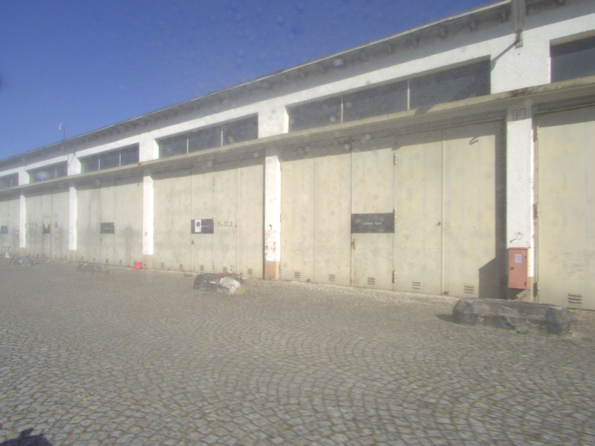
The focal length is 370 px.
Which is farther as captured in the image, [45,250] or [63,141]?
[45,250]

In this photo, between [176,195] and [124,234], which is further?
[124,234]

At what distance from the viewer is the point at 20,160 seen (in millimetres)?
20874

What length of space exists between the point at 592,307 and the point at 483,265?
5.91ft

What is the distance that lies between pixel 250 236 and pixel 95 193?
31.1ft

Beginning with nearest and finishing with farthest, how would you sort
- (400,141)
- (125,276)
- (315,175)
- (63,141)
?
(400,141) → (315,175) → (125,276) → (63,141)

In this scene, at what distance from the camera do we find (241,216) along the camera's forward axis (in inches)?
454

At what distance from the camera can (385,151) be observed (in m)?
9.08

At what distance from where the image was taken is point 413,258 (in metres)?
8.66

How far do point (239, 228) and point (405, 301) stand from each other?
559cm

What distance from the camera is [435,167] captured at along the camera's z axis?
847 centimetres

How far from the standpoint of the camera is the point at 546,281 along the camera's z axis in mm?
7302

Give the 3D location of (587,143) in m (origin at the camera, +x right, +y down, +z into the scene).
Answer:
(5.18, -1.36, 7.08)

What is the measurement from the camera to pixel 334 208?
384 inches

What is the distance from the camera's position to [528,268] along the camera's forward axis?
7.16 m

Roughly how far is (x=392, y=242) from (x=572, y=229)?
331 cm

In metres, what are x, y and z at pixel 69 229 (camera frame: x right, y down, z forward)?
(-11.24, 0.31, 17.66)

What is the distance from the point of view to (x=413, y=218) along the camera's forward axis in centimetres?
868

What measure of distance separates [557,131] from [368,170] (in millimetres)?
3710

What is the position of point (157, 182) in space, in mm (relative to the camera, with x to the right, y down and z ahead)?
(-5364, -1467, 13920)

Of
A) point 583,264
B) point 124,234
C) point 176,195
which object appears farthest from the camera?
point 124,234

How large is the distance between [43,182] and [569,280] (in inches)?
850

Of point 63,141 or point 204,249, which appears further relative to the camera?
point 63,141
